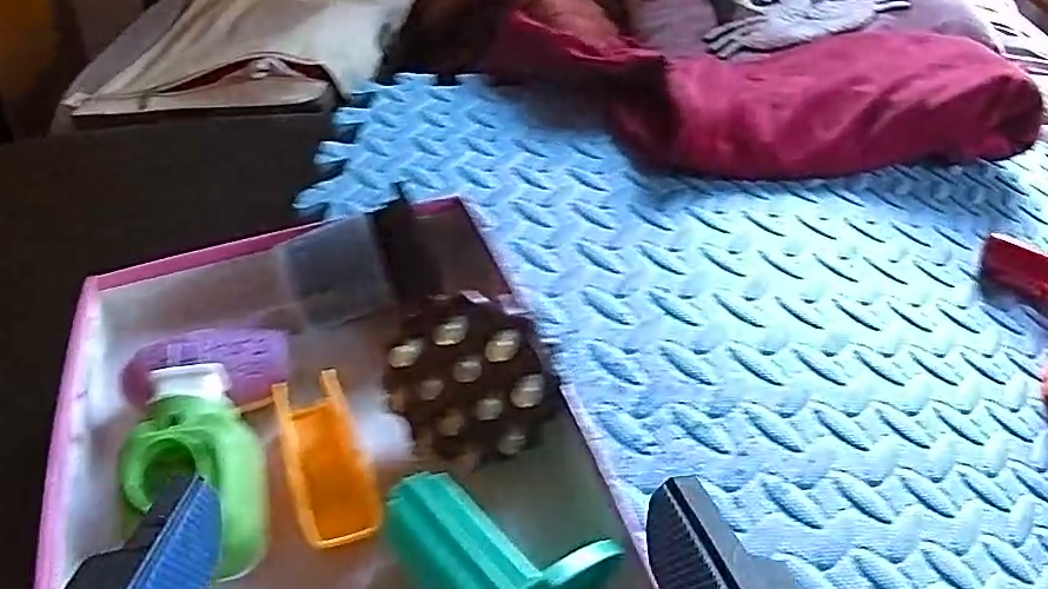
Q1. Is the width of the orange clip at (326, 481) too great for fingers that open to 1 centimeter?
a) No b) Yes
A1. b

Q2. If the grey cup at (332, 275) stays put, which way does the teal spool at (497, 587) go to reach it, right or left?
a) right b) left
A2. b

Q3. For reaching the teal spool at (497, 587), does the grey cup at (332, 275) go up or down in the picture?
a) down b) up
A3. a

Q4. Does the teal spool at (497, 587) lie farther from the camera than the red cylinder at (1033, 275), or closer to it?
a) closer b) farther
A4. a

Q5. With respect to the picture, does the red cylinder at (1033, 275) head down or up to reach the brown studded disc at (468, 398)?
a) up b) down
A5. b

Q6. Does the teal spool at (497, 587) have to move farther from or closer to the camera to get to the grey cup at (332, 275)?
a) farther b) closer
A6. a

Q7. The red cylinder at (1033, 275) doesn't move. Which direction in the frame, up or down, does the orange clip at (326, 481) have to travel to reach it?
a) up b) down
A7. a

